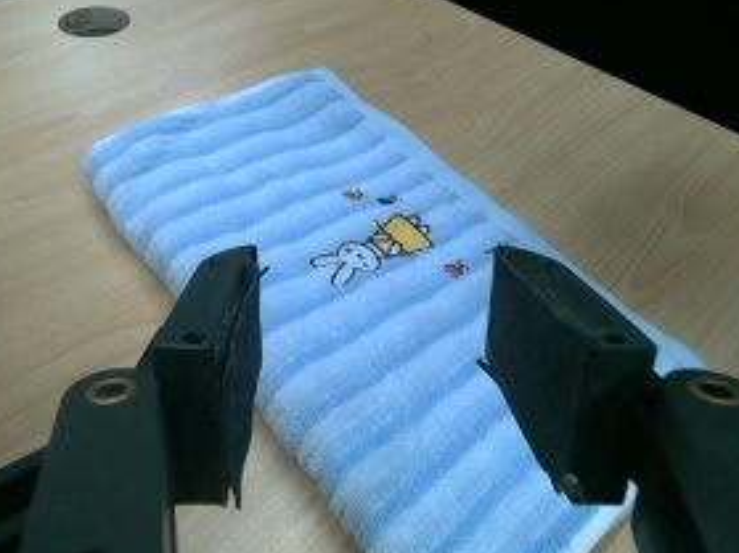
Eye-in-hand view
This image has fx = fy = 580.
Does the spot at <427, 35> or the towel at <377, 326> sit farther from the camera?
the spot at <427, 35>

please estimate depth for the spot at <329, 480>
I need it in centimetres.
18.1 centimetres

The spot at <226, 9> is how far from the camera? I need it in centimetres.
41.8 centimetres

